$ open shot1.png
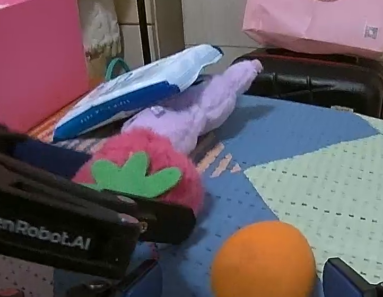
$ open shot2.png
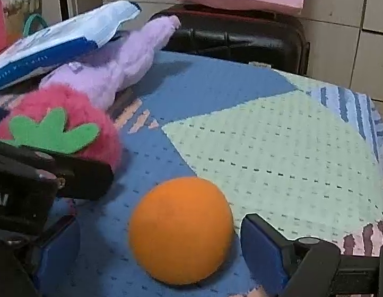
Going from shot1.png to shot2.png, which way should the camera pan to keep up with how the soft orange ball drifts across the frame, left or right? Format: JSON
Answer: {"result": "left"}
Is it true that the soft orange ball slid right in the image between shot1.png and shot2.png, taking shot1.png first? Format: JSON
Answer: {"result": "no"}
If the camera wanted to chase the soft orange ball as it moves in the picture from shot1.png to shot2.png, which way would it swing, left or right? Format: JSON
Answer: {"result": "left"}
